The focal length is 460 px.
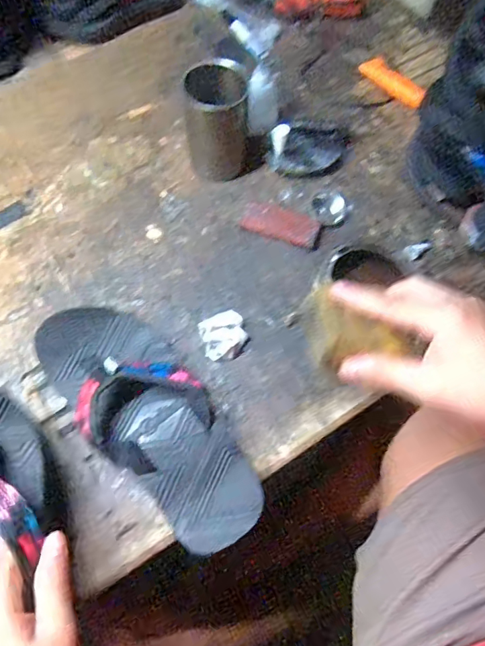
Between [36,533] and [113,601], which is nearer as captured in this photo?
[36,533]

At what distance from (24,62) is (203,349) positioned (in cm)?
54.2

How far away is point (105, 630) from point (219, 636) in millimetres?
124

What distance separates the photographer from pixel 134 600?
0.472 m

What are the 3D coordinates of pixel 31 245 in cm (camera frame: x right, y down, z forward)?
(-25.3, -9.3, 55.3)

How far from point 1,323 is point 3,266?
76 millimetres

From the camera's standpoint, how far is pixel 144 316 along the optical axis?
508 millimetres

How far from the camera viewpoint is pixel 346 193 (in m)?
0.589

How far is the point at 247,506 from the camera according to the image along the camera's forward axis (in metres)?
0.405

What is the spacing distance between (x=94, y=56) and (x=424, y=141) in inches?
19.57

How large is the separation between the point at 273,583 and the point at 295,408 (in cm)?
22.6

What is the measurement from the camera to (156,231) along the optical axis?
564 millimetres

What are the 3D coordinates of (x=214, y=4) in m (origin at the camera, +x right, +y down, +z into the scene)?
(-0.045, -0.507, 0.752)

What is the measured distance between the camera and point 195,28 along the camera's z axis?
0.749m

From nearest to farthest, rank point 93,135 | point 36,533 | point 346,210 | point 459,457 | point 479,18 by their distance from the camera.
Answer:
point 36,533 → point 479,18 → point 459,457 → point 346,210 → point 93,135

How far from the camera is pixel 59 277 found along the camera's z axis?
53.4cm

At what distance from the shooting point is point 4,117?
64.9 centimetres

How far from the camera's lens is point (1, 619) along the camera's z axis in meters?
0.290

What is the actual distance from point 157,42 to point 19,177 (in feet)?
1.025

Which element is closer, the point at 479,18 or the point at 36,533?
the point at 36,533

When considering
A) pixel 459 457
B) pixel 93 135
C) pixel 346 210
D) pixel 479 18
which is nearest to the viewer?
pixel 479 18

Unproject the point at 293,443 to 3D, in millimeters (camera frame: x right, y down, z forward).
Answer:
(50, 120, 451)

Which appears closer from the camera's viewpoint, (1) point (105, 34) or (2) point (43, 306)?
(2) point (43, 306)
